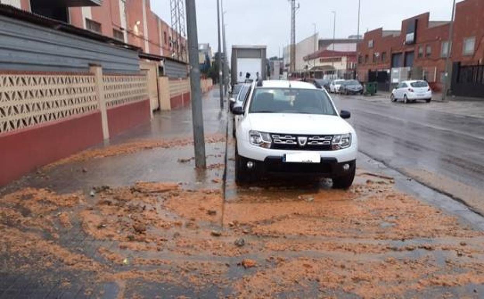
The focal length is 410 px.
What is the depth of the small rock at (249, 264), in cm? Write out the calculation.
Endpoints: (240, 263), (256, 263)
Physical span ≈ 15.2 cm
Span in the image = 256 − 240 = 16 px
Depth = focal length × physical span ÷ span in the image = 410 × 15.2 ÷ 16 = 389.5 cm
